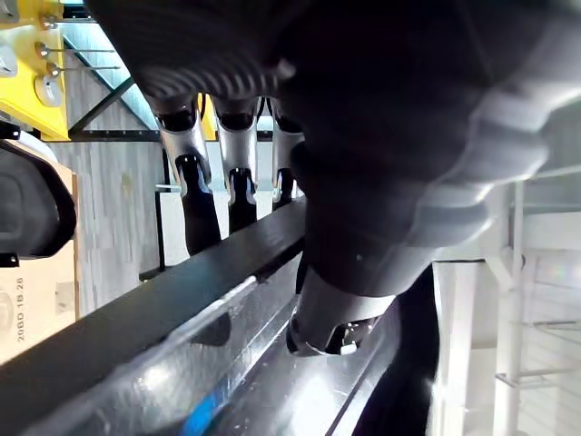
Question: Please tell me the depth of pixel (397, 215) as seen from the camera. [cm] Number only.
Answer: 6.1

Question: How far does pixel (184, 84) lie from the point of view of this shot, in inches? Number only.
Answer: 3.3

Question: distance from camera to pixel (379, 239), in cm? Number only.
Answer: 6.5

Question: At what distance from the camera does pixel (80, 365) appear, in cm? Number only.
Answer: 6.9

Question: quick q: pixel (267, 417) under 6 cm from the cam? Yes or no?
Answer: no

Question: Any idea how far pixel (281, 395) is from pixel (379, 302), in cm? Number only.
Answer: 8.9

